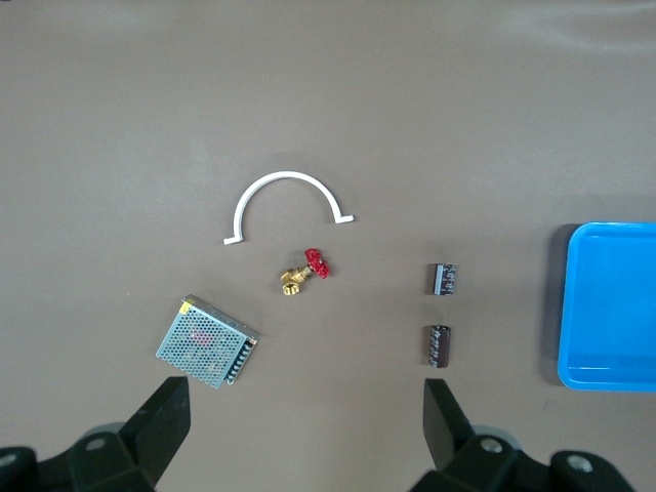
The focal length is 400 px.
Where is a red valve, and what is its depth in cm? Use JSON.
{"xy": [318, 265], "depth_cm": 59.3}
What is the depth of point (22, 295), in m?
0.639
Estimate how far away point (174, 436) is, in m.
0.138
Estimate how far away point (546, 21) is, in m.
0.600
